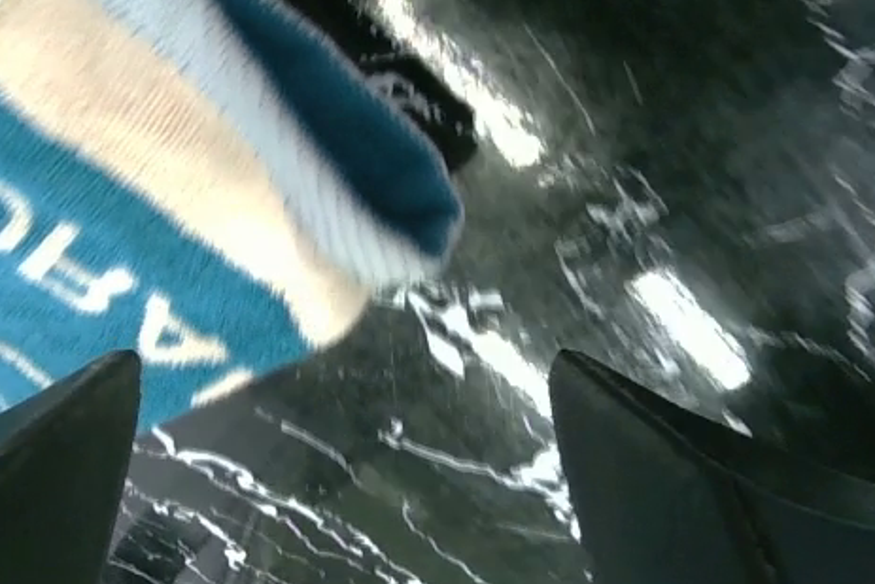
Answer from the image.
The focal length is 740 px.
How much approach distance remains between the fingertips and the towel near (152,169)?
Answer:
0.031 m.
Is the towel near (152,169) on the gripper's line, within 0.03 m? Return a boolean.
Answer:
False
